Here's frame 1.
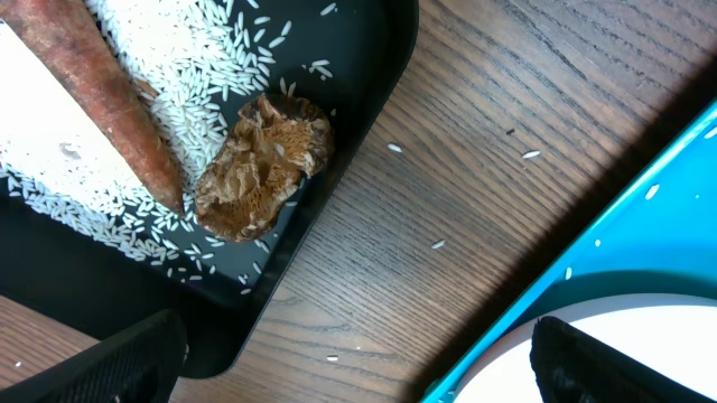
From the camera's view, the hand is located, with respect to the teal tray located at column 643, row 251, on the left.
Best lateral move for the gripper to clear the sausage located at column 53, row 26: right.
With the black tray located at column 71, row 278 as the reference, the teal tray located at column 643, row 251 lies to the right in the picture.
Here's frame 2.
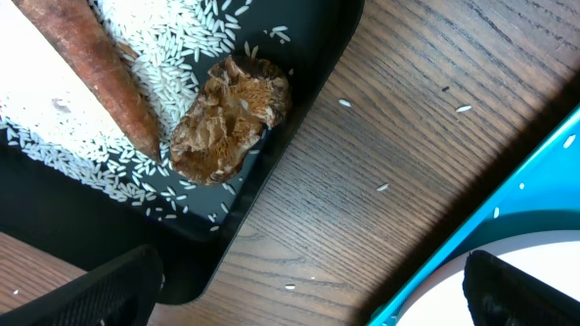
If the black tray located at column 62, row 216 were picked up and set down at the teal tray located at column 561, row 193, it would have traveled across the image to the right.
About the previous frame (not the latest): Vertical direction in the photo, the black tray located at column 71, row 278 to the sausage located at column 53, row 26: up.
